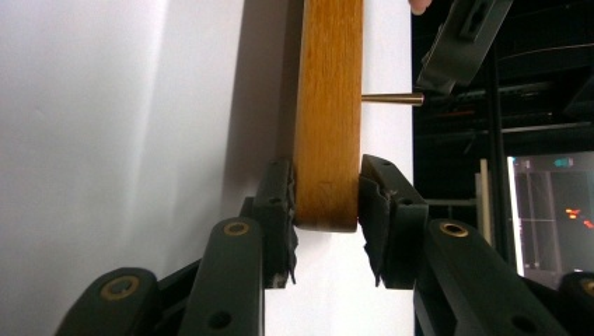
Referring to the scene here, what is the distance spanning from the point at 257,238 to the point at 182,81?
0.07m

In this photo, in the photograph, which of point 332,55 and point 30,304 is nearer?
point 30,304

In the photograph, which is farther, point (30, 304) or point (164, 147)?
point (164, 147)

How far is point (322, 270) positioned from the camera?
0.20m

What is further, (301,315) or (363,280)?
(363,280)

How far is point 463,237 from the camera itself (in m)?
0.07

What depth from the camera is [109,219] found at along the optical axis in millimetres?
87

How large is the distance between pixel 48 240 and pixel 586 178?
1.96 meters

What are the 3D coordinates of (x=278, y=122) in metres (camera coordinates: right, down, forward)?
(-0.010, -0.024, 0.163)

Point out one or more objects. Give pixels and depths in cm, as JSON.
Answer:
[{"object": "lit screen", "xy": [554, 203], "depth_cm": 145.5}]

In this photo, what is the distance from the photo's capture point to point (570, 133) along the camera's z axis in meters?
1.44

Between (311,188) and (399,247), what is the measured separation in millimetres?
32

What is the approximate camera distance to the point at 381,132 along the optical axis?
34.4 centimetres

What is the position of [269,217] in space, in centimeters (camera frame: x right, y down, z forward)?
(-0.7, 1.2, 7.6)

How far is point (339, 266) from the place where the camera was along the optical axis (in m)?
0.23

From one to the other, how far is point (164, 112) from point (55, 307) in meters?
0.06

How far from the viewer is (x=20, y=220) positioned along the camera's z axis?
7.0 cm

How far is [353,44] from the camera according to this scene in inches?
4.17
